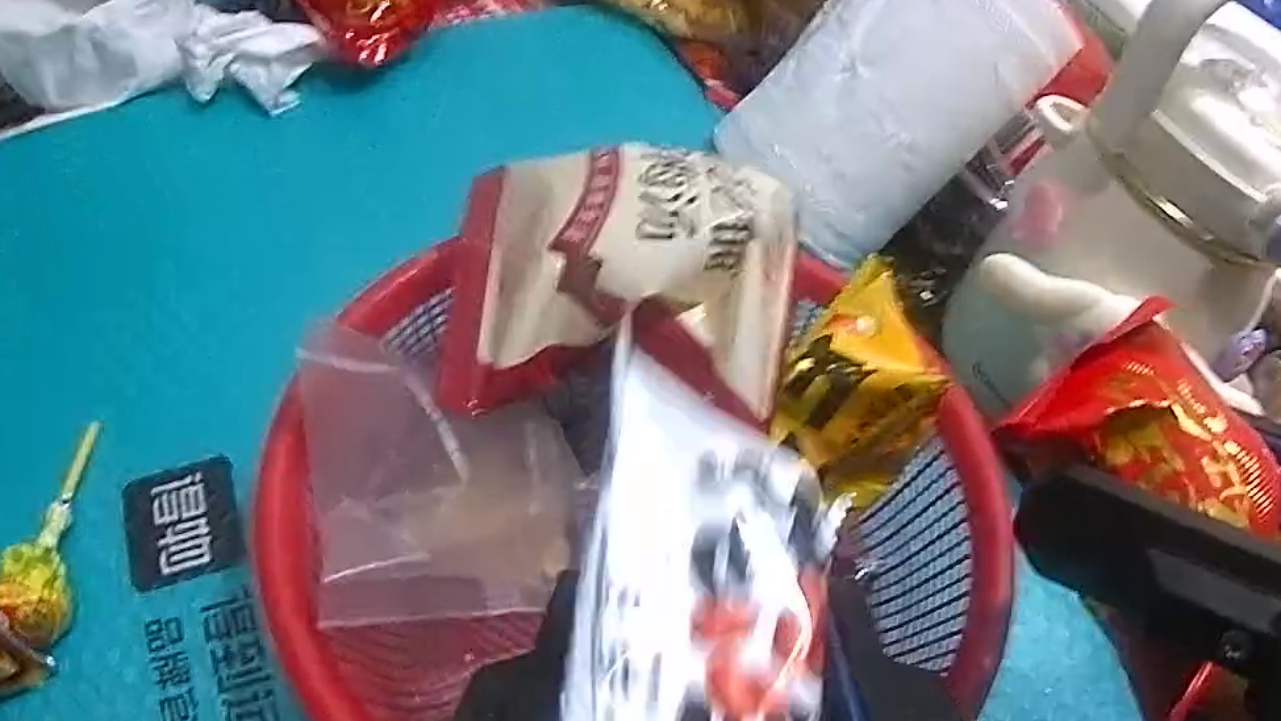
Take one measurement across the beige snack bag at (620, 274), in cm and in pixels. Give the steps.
Actual span ~ 7.6 cm
Edges: (459, 267), (790, 282)
Apparent span = sqrt((790 - 459)**2 + (282 - 267)**2) = 331 px
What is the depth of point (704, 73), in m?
0.374
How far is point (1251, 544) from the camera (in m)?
0.089
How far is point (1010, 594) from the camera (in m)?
0.177
